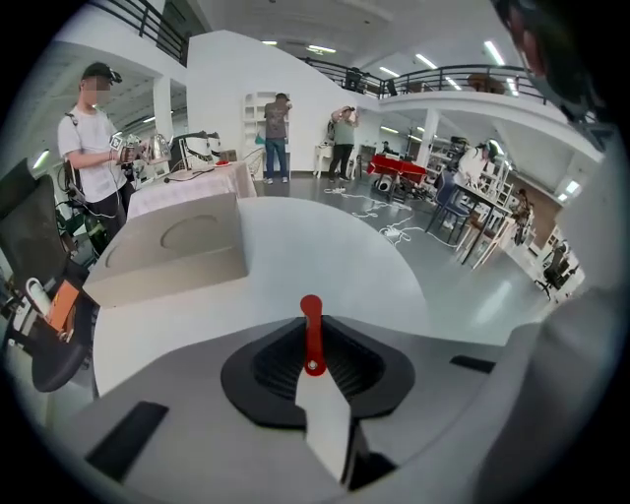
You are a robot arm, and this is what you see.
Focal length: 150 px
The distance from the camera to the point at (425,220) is 1.9 m.
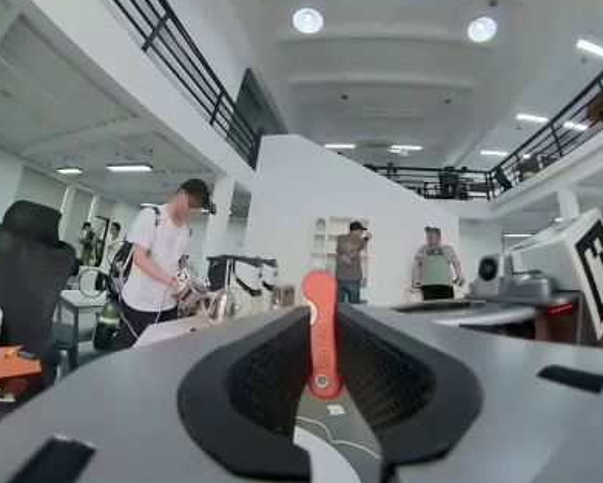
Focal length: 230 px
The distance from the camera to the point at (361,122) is 6.3 m.
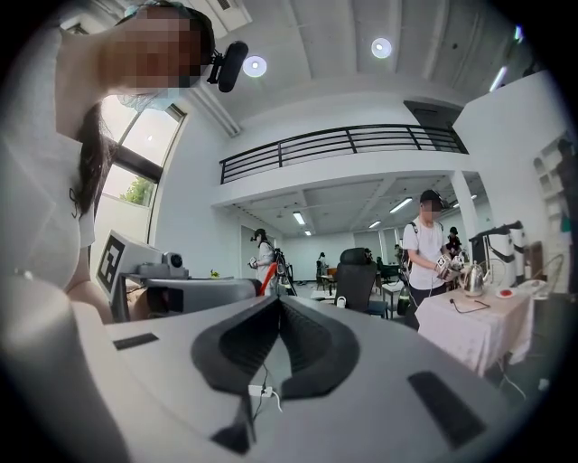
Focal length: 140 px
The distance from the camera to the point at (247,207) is 3.8 m.
